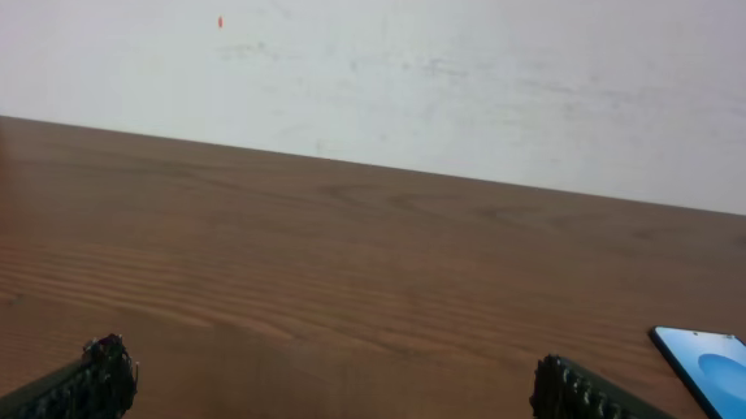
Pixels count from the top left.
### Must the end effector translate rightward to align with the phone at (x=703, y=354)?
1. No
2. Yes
2.

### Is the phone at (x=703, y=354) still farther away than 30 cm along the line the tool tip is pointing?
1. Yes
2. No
2.

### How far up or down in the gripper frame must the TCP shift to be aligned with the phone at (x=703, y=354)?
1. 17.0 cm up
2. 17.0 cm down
2.

